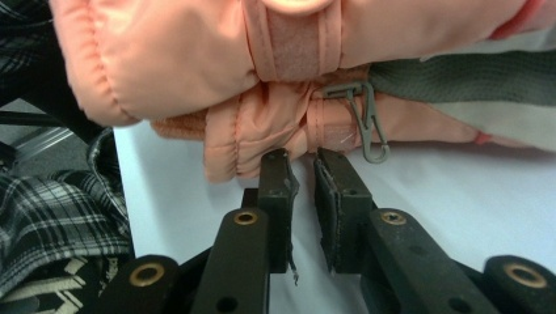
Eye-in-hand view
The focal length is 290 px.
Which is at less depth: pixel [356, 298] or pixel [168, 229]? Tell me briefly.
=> pixel [356, 298]
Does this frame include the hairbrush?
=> No.
